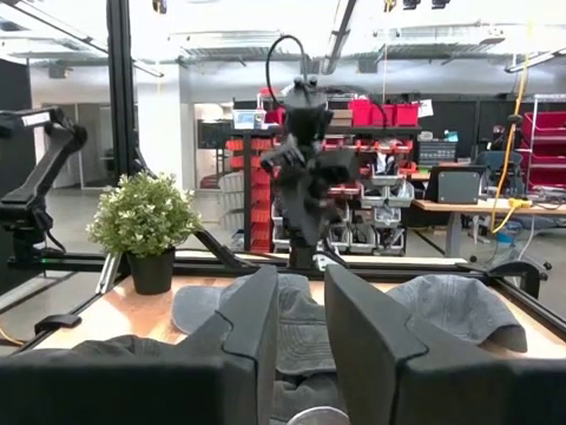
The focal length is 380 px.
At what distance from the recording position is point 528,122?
3.726m

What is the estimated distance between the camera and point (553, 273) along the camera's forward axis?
10.776 feet

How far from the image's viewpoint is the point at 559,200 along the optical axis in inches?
91.50

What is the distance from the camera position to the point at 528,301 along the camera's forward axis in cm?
65.0

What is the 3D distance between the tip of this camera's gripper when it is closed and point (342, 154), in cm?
49.9

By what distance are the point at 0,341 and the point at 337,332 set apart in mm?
2621

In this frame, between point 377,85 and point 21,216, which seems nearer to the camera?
point 21,216

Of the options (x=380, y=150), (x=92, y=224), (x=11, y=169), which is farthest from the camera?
(x=11, y=169)

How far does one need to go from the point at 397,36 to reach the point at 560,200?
2995mm

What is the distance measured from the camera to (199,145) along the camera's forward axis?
4960 millimetres

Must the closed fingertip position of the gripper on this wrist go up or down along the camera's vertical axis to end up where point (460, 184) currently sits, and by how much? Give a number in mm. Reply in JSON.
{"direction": "up", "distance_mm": 180}

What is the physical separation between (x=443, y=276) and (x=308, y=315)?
231mm

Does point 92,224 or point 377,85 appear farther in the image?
point 377,85

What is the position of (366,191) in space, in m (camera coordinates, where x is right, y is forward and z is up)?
(0.494, 2.320, 0.123)

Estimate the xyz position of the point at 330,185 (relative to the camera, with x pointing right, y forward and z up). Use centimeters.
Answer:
(7.4, 60.5, 4.2)

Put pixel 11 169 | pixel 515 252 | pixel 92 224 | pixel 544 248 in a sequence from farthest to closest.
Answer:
pixel 544 248 > pixel 515 252 > pixel 11 169 > pixel 92 224

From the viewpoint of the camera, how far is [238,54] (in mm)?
4833

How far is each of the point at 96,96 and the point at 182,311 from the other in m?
4.817

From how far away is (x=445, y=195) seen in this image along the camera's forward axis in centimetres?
227.6

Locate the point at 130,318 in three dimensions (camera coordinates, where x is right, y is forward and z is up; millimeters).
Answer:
(-240, 581, -165)

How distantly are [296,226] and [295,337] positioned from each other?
155 mm

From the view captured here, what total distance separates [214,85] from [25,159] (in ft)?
9.071

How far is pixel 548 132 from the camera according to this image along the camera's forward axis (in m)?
3.711

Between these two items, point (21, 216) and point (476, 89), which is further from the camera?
point (476, 89)

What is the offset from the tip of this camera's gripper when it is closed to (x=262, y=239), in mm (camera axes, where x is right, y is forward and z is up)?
(-161, 2658, -174)

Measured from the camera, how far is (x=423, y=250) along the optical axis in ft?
11.632

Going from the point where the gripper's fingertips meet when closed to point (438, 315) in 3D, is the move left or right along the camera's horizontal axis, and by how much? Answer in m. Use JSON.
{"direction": "right", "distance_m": 0.218}
